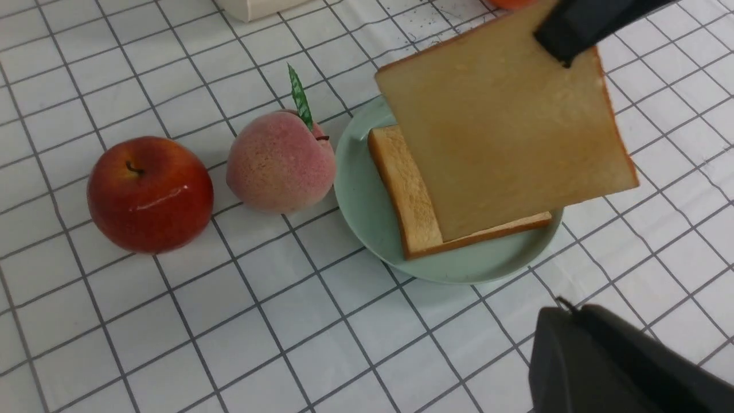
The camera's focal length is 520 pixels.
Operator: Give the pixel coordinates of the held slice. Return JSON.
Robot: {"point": [504, 132]}
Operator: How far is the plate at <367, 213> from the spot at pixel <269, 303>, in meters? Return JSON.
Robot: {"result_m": 0.103}
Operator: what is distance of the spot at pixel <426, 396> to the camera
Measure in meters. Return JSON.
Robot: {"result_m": 0.358}
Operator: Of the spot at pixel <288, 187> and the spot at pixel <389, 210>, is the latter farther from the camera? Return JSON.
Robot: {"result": true}
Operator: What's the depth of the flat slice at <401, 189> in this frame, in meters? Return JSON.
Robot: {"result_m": 0.393}
